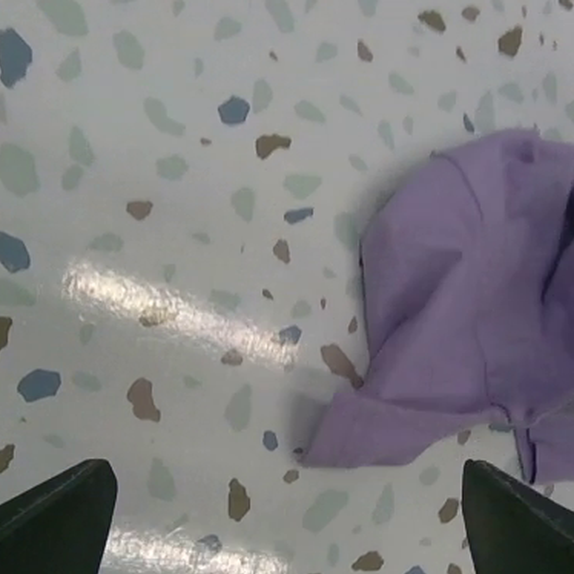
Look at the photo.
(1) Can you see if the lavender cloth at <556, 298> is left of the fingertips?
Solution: no
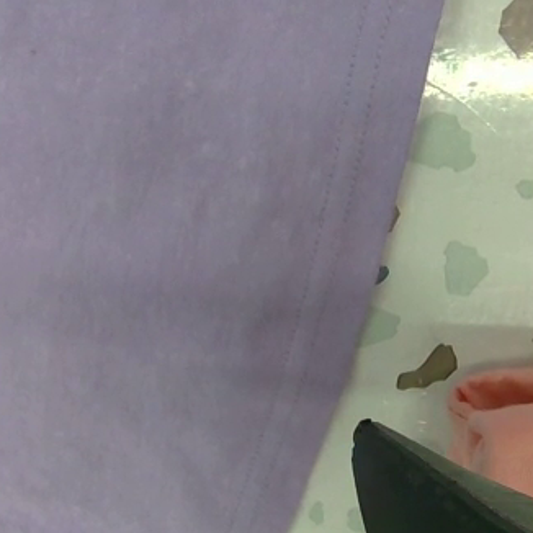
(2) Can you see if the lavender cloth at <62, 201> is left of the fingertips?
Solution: yes
